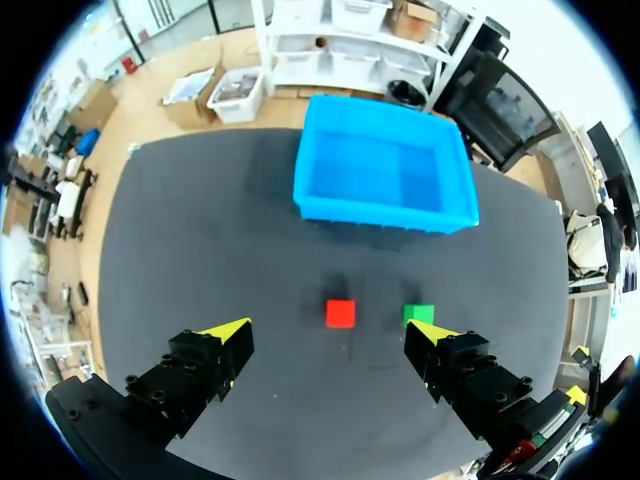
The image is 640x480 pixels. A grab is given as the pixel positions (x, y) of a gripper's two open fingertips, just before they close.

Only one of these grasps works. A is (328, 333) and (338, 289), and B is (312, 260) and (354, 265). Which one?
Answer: A

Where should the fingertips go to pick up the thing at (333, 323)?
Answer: [[317, 311], [358, 311]]

